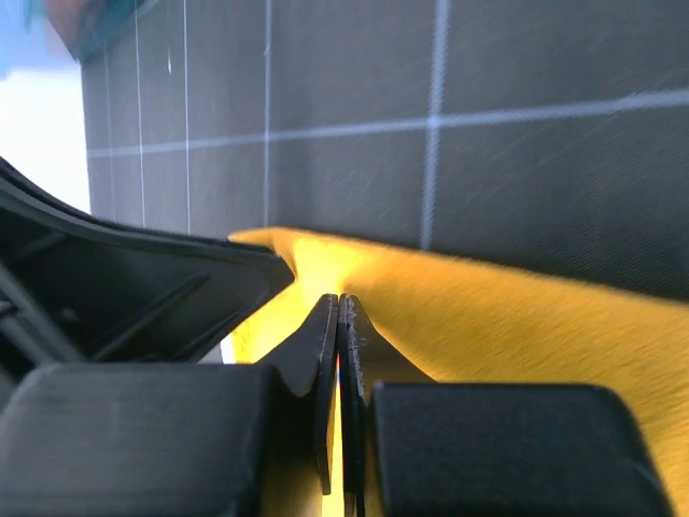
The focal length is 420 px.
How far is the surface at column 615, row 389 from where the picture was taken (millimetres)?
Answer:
101
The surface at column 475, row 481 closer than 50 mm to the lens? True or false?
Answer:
true
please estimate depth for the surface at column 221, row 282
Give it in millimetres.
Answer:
163
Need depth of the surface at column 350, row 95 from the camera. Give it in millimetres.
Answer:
167
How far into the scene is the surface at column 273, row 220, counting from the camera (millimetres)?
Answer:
216
